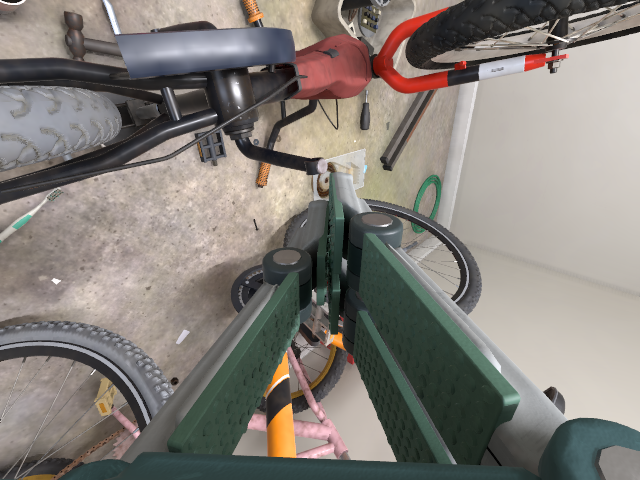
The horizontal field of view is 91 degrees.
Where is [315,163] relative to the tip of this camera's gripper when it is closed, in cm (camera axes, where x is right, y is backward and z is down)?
(-1.0, -15.8, -7.9)

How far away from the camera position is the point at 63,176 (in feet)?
1.043

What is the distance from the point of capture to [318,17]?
931 millimetres

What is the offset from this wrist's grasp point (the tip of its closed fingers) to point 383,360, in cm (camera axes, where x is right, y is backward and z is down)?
(1.6, 7.4, 4.2)

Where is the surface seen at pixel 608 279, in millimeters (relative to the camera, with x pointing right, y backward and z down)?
(1610, -1740, 220)

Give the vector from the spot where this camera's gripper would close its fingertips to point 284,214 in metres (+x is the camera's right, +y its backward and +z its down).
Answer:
(-0.133, -0.951, -0.089)

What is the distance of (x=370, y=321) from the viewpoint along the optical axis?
118 millimetres

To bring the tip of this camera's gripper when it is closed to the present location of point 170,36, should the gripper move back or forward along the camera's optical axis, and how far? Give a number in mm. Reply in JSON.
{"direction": "forward", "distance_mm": 91}

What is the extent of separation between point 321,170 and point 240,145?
0.428 feet

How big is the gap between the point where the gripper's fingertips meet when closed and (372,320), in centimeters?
6.4

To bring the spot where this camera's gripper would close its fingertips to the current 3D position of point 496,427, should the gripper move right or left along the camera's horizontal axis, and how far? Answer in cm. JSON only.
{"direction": "right", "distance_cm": 2.6}

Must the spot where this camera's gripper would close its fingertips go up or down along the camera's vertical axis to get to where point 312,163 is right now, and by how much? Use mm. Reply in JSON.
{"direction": "up", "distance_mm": 79}

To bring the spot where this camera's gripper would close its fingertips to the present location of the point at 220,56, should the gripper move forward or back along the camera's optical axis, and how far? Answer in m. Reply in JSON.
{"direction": "forward", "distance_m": 0.114}

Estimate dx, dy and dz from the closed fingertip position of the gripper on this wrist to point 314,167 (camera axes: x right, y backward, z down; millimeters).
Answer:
(-11, -160, -75)

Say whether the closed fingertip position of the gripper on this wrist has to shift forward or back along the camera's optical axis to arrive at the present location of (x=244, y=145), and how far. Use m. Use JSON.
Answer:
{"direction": "forward", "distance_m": 0.224}

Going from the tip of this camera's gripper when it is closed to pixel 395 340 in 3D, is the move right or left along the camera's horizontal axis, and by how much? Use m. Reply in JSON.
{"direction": "right", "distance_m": 0.017}

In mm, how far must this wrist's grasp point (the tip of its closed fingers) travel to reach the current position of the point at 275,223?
947

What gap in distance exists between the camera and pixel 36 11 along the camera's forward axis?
1.767 feet
